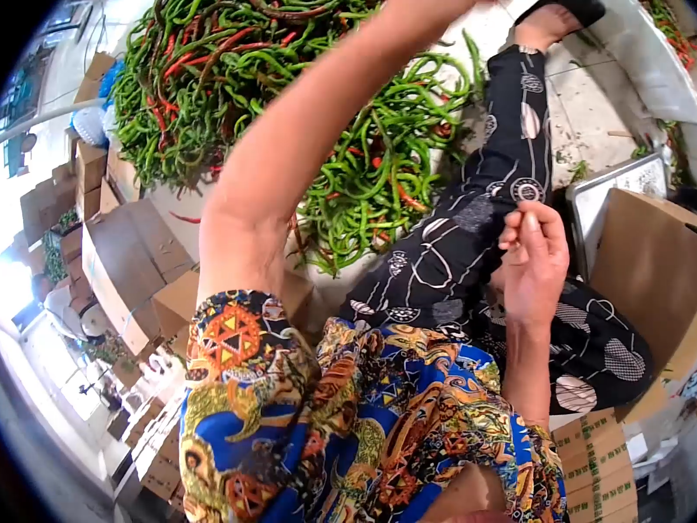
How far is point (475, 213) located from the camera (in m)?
0.282

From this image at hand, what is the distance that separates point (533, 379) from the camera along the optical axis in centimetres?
24.5

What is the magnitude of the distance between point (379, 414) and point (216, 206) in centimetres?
21.0

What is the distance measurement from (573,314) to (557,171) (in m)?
0.338

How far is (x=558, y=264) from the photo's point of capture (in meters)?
0.205

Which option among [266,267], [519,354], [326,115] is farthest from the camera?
[519,354]

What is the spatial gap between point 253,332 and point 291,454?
8.3 cm

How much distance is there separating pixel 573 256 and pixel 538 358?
1.316ft

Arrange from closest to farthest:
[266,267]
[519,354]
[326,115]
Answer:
[326,115]
[266,267]
[519,354]

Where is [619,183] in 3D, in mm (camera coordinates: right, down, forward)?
(556, -170, 317)

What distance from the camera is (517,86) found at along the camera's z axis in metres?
0.253

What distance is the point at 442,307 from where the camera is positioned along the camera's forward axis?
0.346 metres

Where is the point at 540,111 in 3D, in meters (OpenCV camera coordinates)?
(0.247, -0.202, 0.242)

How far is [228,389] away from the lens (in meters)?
0.141

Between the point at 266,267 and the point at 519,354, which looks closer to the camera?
the point at 266,267

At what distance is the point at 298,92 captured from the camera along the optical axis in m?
0.157

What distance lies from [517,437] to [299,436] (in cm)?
21.7

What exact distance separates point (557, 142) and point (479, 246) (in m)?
0.397

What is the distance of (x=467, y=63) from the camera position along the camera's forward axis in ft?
1.332

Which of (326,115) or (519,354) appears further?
(519,354)

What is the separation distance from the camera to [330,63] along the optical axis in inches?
5.77

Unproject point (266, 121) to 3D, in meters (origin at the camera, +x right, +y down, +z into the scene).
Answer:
(-0.062, -0.101, 0.170)
